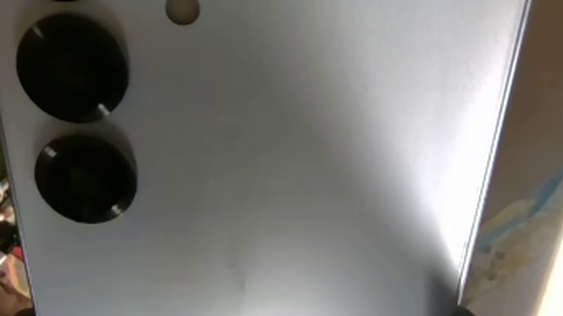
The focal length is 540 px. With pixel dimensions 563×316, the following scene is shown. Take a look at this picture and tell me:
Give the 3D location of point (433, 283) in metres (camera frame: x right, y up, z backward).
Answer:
(0.024, -0.020, -0.087)

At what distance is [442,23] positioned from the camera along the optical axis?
7.3 centimetres

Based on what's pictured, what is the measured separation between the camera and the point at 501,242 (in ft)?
9.73

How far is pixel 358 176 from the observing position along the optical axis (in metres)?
0.08

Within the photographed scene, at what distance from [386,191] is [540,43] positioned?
0.89 meters

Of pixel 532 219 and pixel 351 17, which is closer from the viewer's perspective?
pixel 351 17

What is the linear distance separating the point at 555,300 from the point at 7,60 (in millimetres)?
2433

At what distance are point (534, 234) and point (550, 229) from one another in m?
0.08

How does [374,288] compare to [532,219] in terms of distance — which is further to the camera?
[532,219]

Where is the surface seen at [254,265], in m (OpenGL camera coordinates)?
(-0.005, -0.017, -0.086)

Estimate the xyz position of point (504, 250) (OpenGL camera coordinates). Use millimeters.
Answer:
(1184, -495, -2937)

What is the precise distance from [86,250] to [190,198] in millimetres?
19

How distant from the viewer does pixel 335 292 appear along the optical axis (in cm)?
8.8

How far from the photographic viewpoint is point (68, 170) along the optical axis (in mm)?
76

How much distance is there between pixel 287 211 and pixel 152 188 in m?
0.02

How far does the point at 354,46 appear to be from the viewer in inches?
2.88

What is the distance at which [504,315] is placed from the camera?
9.313 ft

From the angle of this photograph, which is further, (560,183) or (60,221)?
(560,183)

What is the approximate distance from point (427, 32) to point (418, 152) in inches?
0.68

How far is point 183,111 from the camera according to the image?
0.07m

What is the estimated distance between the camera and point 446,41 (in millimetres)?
73

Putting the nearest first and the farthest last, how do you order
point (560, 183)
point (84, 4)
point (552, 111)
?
point (84, 4) → point (552, 111) → point (560, 183)

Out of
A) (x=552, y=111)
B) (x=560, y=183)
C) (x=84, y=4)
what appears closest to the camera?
(x=84, y=4)
